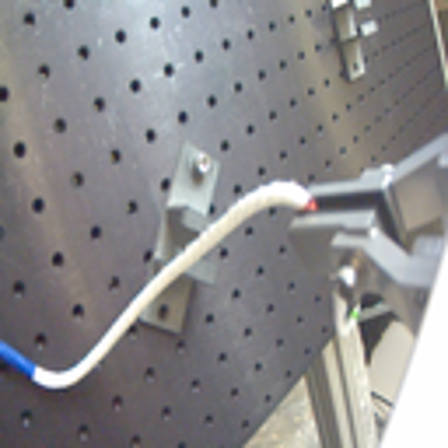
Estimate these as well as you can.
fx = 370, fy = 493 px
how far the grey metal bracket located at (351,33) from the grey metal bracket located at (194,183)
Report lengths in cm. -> 20.9
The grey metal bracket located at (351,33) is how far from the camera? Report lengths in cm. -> 32.4
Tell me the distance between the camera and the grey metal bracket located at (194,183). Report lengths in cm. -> 23.0
